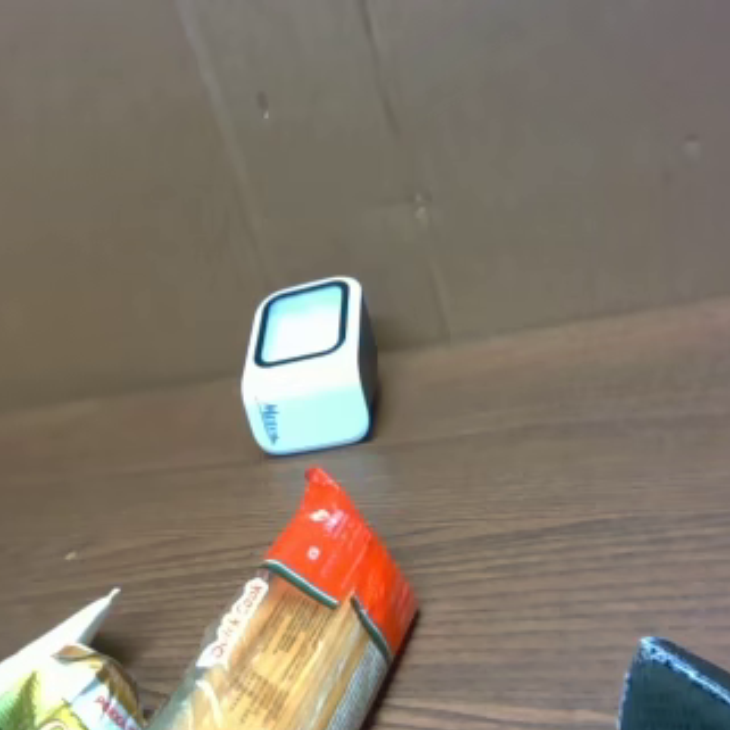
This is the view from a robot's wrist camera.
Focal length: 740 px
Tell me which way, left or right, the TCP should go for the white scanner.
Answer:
Right.
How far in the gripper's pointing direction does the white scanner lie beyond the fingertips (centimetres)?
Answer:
About 41.8 centimeters.
